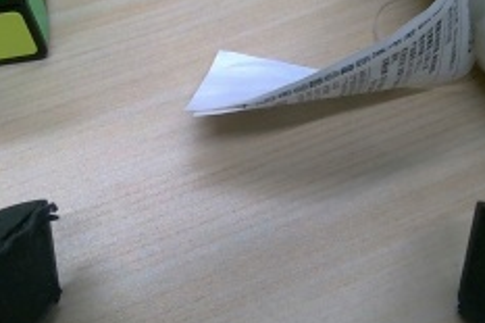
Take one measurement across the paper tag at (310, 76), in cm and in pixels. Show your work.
Actual size ≈ 6.3 cm
Endpoints: (217, 114), (468, 13)
Size in pixels = √((468 − 217)² + (114 − 13)²) = 271 px
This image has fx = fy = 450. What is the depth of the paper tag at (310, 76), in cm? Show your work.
Distance = focal length × actual size ÷ size in pixels = 450 × 6.3 ÷ 271 = 10.5 cm
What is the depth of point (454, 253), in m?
0.10
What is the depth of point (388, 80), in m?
0.11
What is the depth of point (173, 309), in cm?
9.8
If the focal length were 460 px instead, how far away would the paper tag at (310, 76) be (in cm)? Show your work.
Distance = focal length × actual size ÷ size in pixels = 460 × 6.3 ÷ 271 = 10.7 cm
